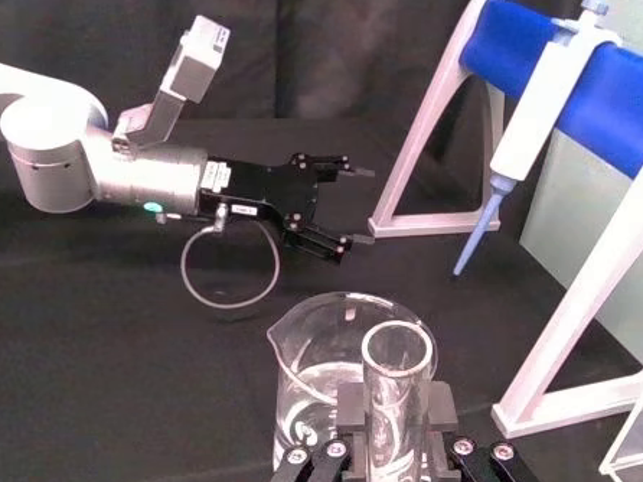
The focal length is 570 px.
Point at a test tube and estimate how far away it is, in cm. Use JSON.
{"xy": [398, 348], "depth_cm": 14.5}
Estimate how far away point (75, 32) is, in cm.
77.4
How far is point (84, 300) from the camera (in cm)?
50.5
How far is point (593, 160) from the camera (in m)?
0.945
